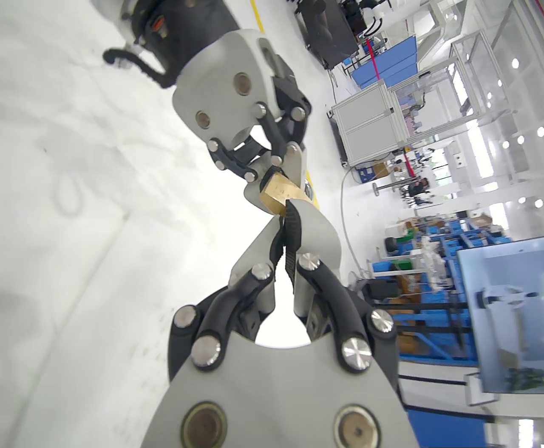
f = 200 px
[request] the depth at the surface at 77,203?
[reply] 0.203 m
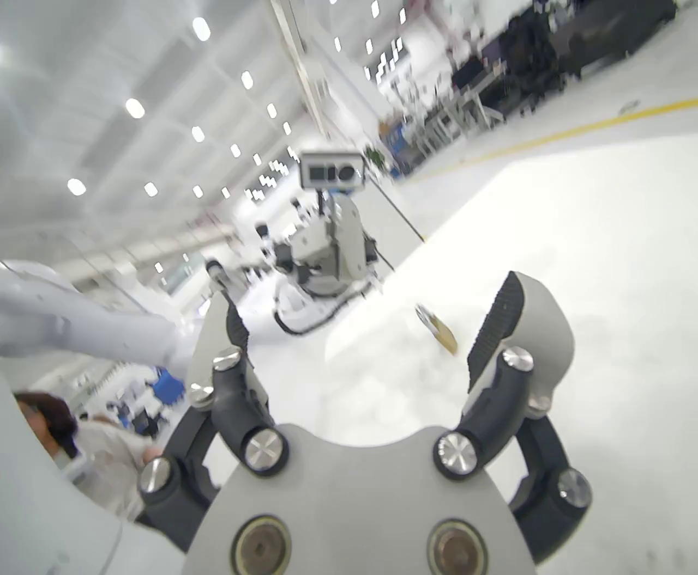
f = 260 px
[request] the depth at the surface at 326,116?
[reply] 5.967 m
